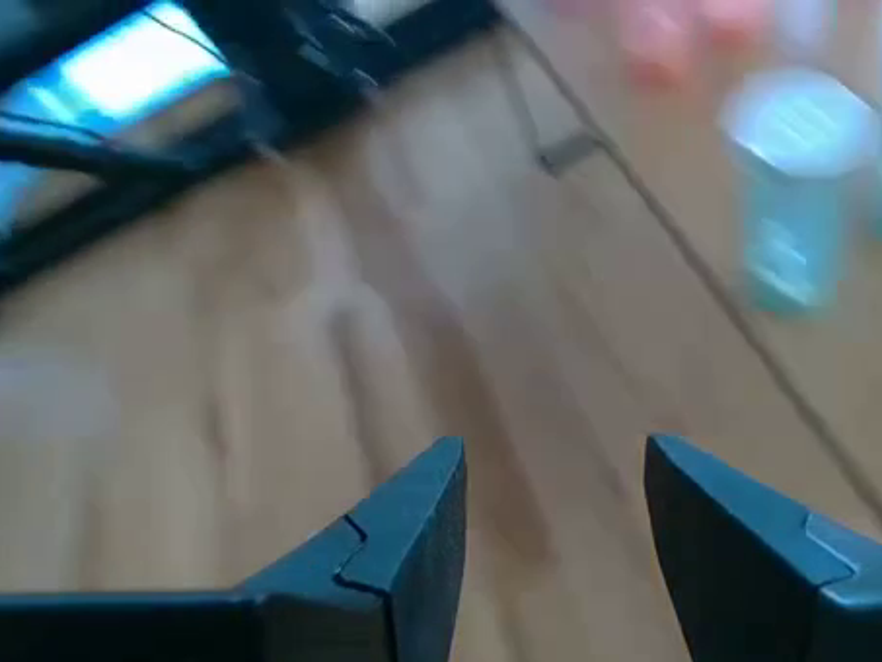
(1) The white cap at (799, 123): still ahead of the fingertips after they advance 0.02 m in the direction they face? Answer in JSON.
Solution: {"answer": true}
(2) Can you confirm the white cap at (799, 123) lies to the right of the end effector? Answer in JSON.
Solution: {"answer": true}
